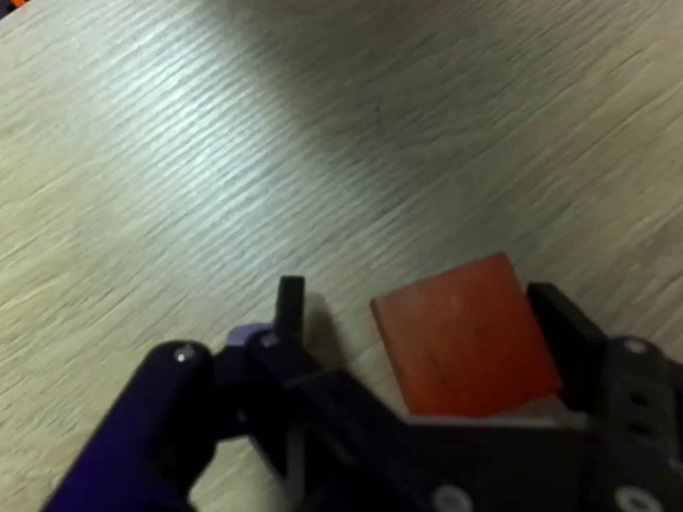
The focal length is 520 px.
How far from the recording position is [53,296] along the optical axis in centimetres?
17.9

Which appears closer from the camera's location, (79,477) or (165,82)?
(79,477)

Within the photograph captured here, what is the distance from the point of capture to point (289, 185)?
0.185 meters

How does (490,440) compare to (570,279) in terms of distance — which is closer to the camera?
(490,440)

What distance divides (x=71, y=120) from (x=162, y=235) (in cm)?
5.8

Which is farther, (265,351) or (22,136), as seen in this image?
(22,136)

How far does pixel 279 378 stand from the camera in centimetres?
10.4

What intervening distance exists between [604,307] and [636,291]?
12 millimetres

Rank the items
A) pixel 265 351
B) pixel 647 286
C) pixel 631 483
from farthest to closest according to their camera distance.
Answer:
pixel 647 286, pixel 265 351, pixel 631 483

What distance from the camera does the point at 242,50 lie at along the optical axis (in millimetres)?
194

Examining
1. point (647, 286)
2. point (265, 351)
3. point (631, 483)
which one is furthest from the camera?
point (647, 286)

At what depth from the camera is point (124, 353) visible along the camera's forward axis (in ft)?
0.578

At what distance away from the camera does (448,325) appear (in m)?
0.147

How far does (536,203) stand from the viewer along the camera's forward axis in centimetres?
18.3

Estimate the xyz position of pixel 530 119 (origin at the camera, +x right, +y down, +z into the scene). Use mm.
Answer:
(66, -48, 188)

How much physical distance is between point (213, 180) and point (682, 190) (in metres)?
0.160

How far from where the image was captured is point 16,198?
0.185 m

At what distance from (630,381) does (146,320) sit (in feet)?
0.471

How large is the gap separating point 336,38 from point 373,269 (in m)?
0.087

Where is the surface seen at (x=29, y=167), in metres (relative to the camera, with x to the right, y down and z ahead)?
(-0.116, -0.033, 0.187)

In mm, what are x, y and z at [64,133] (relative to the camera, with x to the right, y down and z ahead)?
(-104, -46, 189)

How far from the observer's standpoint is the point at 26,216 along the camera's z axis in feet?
0.603

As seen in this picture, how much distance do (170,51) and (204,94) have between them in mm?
23
